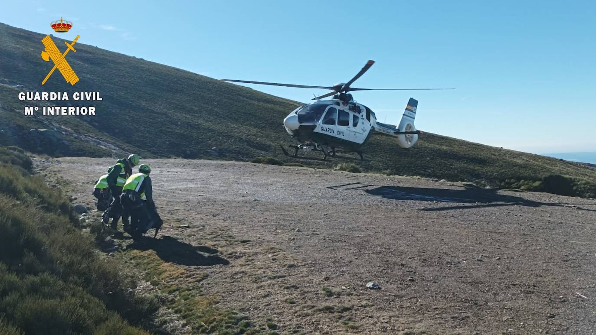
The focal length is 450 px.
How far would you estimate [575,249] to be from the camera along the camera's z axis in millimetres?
8773

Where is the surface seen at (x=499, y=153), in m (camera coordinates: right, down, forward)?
(27.90, -1.92, 61.72)

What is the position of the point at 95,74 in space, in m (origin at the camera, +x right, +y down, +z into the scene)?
(-29.39, -13.45, 64.75)

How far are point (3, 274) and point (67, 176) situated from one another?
1555cm

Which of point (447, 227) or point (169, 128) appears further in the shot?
point (169, 128)

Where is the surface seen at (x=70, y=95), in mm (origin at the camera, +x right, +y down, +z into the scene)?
(-26391, -8387, 51719)

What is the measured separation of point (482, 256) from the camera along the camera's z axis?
26.8 ft

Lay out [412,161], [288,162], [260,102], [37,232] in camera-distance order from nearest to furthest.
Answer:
[37,232] < [288,162] < [412,161] < [260,102]

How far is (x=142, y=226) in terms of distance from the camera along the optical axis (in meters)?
9.55

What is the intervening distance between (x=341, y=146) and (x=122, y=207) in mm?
12731

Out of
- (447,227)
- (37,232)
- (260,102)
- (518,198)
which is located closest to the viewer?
(37,232)

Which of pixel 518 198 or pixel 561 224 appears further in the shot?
pixel 518 198

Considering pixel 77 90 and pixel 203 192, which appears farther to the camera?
pixel 77 90

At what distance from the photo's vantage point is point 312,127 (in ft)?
64.5

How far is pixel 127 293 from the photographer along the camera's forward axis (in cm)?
668

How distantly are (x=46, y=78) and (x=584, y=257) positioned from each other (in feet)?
197

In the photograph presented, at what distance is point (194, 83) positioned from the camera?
255 ft

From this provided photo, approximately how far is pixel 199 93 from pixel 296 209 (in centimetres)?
6113

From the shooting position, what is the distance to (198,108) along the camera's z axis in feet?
202

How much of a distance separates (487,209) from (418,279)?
312 inches

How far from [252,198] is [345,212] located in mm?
3863

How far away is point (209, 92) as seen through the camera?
74.2 metres

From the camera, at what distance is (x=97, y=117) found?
4806 centimetres
